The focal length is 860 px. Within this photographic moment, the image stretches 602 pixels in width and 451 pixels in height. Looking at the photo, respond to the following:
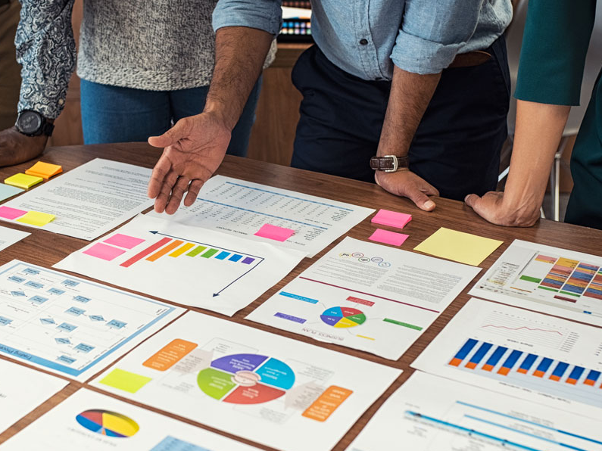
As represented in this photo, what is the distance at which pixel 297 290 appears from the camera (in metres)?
1.14

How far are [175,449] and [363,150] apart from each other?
965 millimetres

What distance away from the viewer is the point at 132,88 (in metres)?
1.81

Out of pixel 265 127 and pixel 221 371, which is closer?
pixel 221 371

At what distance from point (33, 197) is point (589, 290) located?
0.89 m

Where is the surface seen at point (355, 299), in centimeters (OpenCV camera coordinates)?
(7, 10, 112)

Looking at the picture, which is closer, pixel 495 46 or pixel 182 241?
pixel 182 241

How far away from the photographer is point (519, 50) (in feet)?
8.96

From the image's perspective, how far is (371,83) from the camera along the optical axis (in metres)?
1.65

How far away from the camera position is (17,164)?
157 cm

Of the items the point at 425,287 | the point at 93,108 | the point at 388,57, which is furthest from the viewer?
the point at 93,108

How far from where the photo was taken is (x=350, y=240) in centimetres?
130

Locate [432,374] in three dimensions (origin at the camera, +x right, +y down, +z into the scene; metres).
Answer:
(0.15, 0.16, 0.96)

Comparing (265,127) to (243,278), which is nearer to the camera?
(243,278)

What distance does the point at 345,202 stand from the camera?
4.73 ft

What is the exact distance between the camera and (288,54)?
3.04 m

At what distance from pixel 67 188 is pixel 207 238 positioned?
0.33m

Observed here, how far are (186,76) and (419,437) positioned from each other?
116 centimetres

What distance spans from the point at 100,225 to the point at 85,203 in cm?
10

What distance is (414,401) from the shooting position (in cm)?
91

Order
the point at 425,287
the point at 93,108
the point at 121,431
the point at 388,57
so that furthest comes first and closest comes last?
the point at 93,108
the point at 388,57
the point at 425,287
the point at 121,431

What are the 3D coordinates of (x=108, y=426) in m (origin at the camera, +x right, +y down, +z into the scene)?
(-0.19, 0.20, 0.86)

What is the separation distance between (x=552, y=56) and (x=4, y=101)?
4.17 feet
